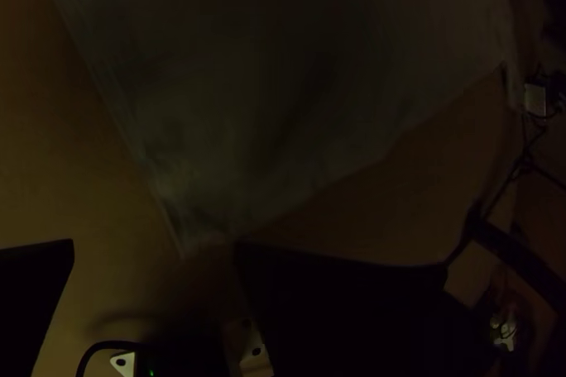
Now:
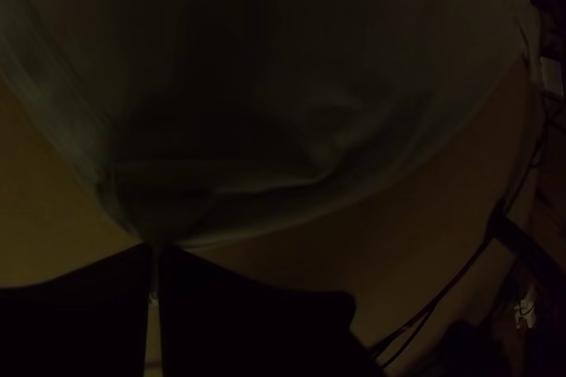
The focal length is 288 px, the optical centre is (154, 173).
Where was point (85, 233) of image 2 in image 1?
[86, 134]
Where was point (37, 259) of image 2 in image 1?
[30, 162]
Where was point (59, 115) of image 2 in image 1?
[88, 19]
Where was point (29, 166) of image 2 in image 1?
[48, 62]
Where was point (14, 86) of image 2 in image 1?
out of view
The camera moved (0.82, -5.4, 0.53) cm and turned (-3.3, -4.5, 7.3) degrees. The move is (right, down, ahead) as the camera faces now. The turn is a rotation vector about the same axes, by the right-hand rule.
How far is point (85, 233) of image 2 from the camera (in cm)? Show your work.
In image 1: (86, 134)
Lens distortion: small
With the camera's turn undone = (86, 134) rotated by (3.3, 4.5, -7.3) degrees = (104, 125)
Shift in y = 125 - 233 = -108 px
Pixels from centre = 125 - 173 = -48 px
Depth = (focal length * move down - pixels from centre * move ahead) / shift = (288 * (-5.4) - (-48) * 0.53) / (-108) = (-1555.2 - (-25.44)) / (-108) = -1529.76 / (-108) = 14.2 cm
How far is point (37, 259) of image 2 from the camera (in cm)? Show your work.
In image 1: (30, 162)
Lens distortion: too large to triangulate
Estimated depth: about 14.4 cm
